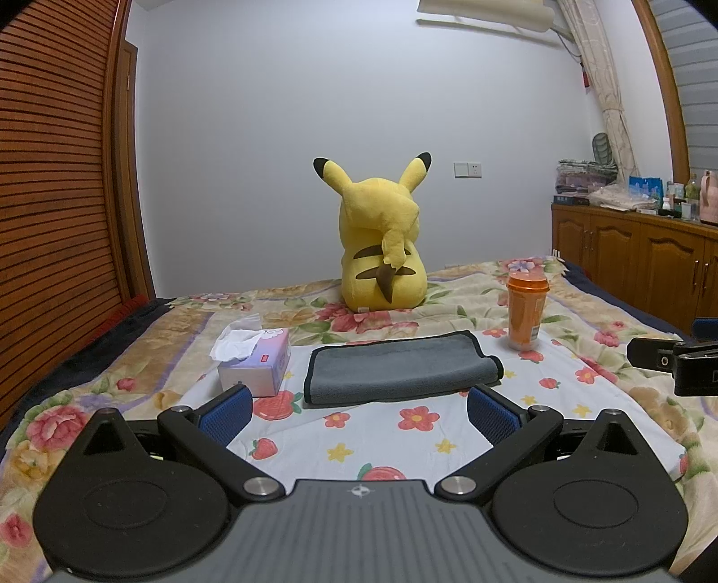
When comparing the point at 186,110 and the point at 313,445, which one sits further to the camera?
the point at 186,110

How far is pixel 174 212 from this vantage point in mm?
1684

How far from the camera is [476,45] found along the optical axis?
1475 millimetres

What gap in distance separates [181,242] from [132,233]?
319mm

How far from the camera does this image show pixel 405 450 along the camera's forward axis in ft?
1.183

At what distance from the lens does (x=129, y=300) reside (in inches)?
32.45

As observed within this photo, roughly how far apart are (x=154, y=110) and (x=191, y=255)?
3.196 ft

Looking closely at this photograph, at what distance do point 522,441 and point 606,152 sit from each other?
7.649ft

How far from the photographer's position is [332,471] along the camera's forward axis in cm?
33.5

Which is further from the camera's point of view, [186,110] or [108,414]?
[186,110]

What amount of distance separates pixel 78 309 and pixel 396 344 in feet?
2.528

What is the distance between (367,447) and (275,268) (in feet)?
5.272

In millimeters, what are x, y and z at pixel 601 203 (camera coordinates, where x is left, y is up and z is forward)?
(-1258, 565, 1368)

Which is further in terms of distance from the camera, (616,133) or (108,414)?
(616,133)

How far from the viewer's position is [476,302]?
0.873 meters

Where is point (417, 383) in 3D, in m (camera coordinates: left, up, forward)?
(-0.078, -0.104, 0.466)

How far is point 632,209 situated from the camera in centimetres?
114.4

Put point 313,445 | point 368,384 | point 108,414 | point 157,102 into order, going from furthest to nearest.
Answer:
point 157,102 > point 368,384 > point 313,445 > point 108,414

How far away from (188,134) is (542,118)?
84.62 inches

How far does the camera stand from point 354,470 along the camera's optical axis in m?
0.335

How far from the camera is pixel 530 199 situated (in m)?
1.799

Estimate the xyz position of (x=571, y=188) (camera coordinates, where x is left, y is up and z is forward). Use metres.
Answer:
(-1.243, 0.727, 1.608)

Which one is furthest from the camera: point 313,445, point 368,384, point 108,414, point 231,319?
point 231,319
